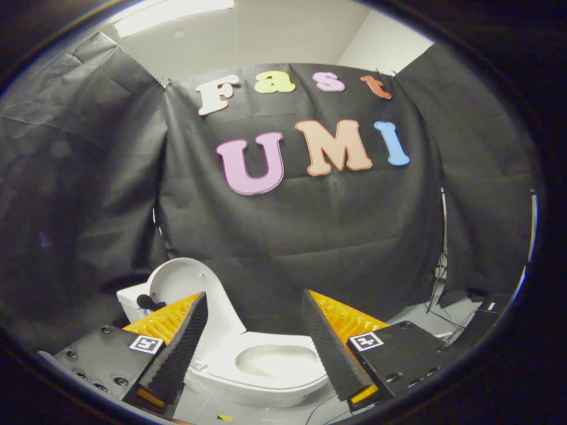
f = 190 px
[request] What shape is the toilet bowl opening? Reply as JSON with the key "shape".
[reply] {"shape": "oval"}
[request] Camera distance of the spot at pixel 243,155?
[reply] 82.6cm
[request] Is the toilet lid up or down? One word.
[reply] Up
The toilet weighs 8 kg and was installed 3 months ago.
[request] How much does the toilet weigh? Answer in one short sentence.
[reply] The toilet weighs 8 kg.
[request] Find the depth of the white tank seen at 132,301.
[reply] 32.3cm
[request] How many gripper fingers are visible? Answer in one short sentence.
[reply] There are two gripper fingers.
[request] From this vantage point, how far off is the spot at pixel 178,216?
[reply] 80.5cm
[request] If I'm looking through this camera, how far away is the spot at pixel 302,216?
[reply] 81.2cm
